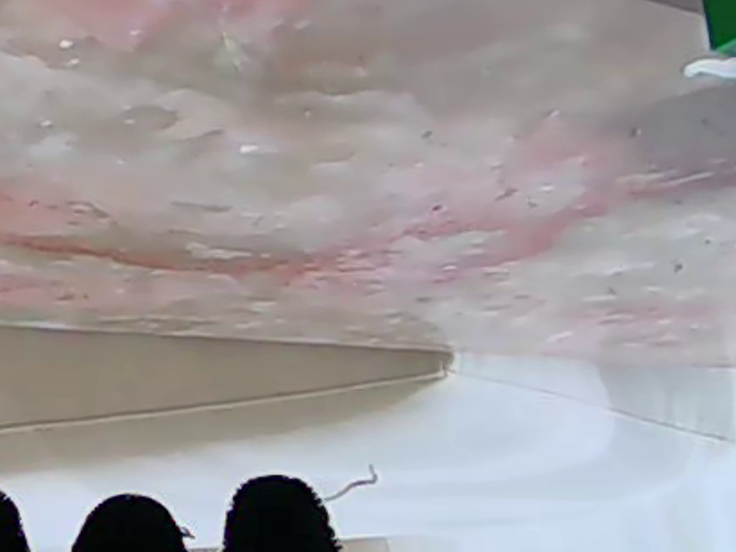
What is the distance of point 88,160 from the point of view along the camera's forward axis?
0.320 m

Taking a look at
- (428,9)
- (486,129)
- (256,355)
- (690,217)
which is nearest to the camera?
(428,9)

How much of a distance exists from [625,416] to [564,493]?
0.084 meters

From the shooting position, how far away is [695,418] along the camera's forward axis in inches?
32.53

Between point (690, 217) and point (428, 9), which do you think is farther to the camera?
point (690, 217)

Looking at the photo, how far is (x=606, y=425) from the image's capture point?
2.549 feet

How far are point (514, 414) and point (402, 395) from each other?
0.322 feet

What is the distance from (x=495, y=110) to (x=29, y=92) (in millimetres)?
142

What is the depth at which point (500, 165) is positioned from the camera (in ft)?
1.226

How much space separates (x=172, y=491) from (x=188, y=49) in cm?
35.0

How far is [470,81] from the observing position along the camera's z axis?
30.2 centimetres

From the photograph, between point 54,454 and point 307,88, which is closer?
point 307,88

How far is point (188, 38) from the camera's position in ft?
0.841

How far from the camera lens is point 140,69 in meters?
0.269

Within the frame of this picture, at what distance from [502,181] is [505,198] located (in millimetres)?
19

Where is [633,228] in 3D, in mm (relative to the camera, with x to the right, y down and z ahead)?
(107, -18, 464)

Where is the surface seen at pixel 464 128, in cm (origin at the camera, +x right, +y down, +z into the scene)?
(2.8, -4.6, 33.6)

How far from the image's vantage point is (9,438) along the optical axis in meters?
0.505

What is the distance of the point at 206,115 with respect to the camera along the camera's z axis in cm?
30.2

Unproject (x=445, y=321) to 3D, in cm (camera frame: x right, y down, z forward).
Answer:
(4.1, 2.8, 60.8)

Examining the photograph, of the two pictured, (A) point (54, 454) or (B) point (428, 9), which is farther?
(A) point (54, 454)

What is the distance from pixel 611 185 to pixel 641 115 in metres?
0.064

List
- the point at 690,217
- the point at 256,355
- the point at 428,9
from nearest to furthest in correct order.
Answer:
1. the point at 428,9
2. the point at 690,217
3. the point at 256,355
